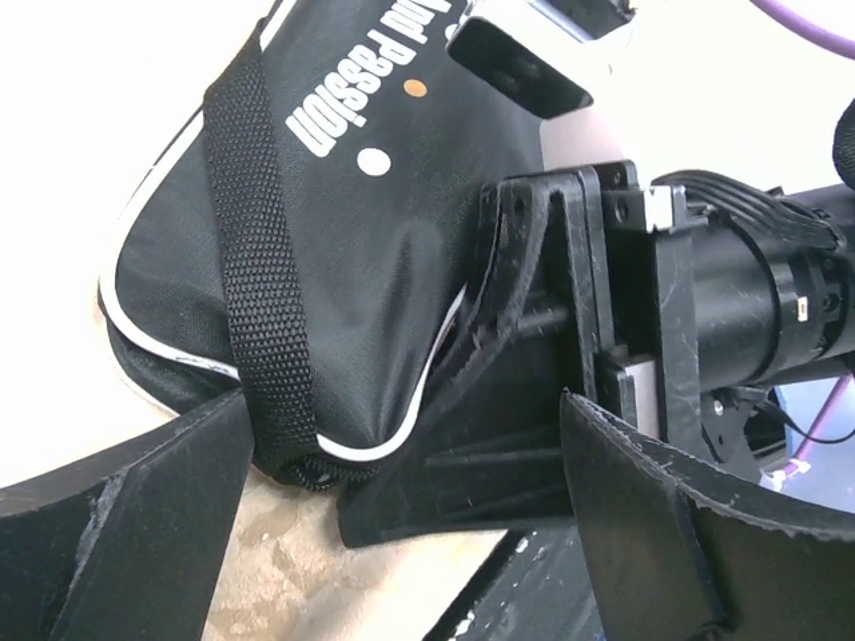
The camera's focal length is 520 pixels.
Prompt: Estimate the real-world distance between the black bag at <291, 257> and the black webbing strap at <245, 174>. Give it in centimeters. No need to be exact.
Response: around 3 cm

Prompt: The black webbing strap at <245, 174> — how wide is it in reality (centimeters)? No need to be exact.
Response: around 2 cm

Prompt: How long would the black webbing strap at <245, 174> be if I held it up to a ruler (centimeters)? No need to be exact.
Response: around 13 cm

